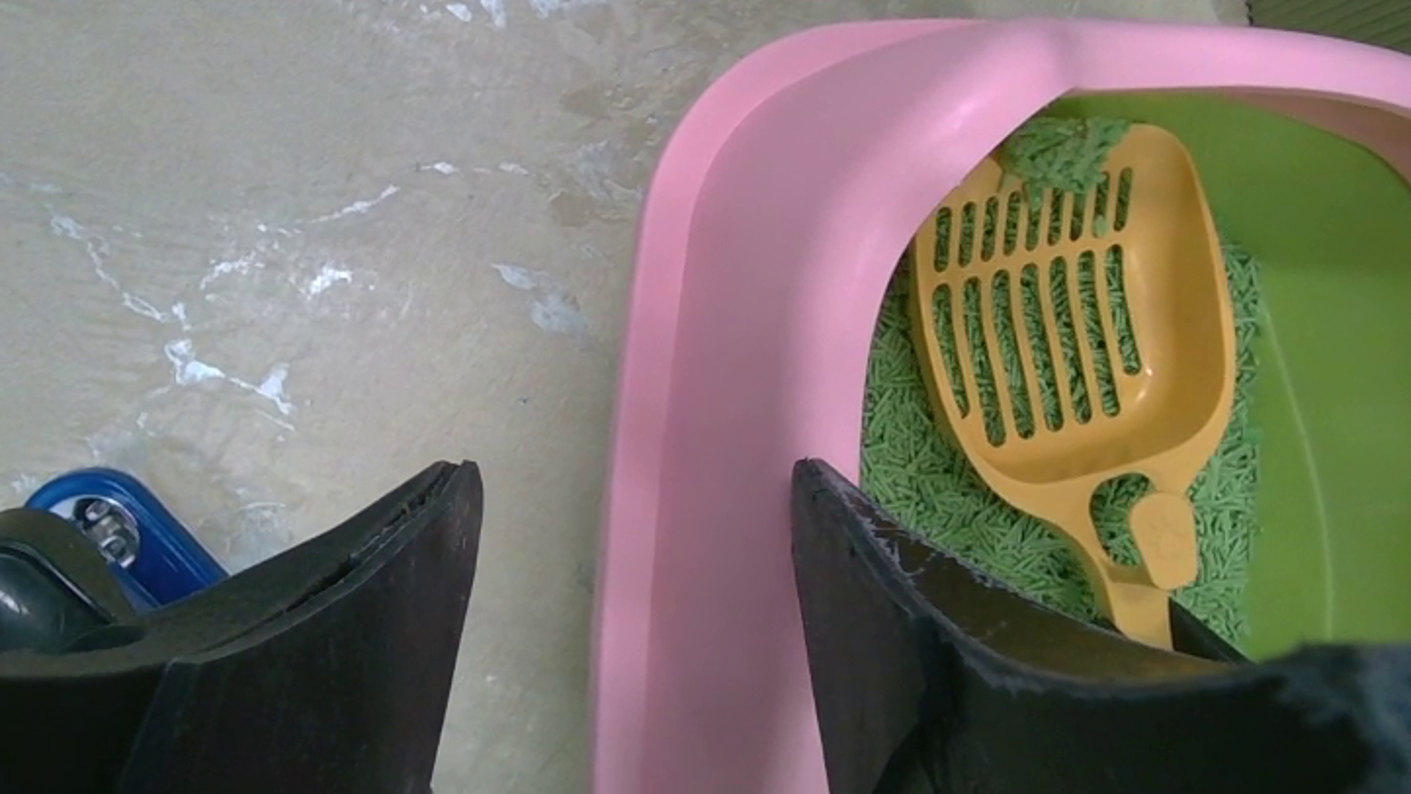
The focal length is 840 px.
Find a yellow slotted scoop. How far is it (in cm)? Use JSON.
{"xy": [1025, 257], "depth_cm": 26.4}
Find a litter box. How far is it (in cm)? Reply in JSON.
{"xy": [1335, 133], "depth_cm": 24.8}
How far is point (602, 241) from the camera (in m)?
0.287
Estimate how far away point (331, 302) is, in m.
0.267
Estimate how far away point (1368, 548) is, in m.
0.292
